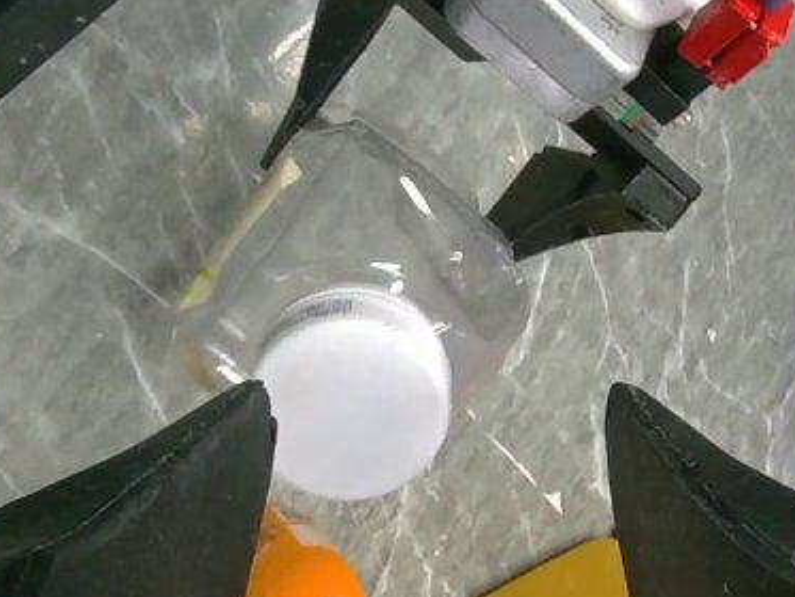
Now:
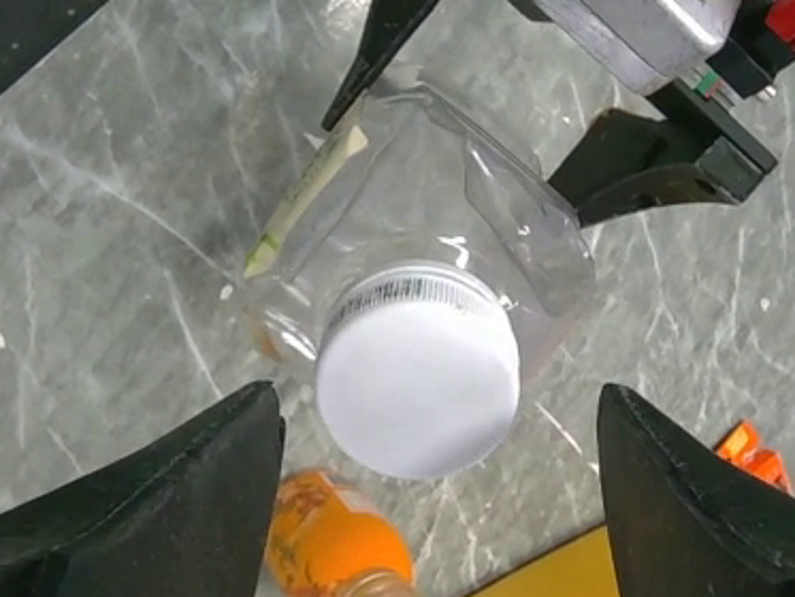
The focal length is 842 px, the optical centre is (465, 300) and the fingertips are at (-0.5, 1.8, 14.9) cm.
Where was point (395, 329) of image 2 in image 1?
[325, 349]
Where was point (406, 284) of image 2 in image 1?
[336, 304]
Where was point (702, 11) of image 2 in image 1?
[617, 41]
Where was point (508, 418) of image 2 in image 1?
[441, 438]
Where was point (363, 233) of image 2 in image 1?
[295, 261]
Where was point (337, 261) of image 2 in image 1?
[270, 290]
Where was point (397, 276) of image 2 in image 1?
[327, 297]
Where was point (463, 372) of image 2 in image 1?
[395, 391]
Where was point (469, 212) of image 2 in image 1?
[402, 238]
